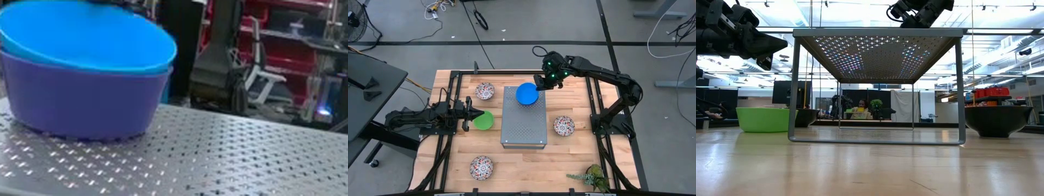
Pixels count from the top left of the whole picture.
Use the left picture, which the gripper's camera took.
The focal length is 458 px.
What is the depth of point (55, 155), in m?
0.258
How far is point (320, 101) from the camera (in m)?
3.526
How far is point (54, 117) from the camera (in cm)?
26.8
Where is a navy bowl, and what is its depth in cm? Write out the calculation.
Pixel: (85, 102)
Opposite edges: (6, 91), (155, 106)
Size in the image = √((155 - 6)² + (106 - 91)²) = 150 px
Real size ≈ 9.0 cm
Distance = focal length × real size / size in the image = 458 × 9.0 / 150 = 27.5 cm
